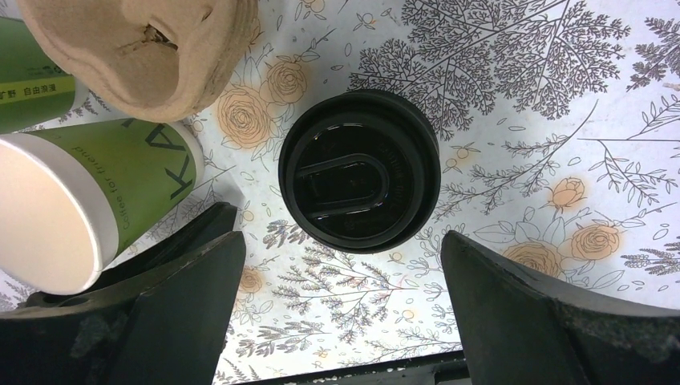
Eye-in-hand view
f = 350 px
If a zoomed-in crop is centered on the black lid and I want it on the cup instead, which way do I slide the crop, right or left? left
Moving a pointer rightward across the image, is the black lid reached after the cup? yes
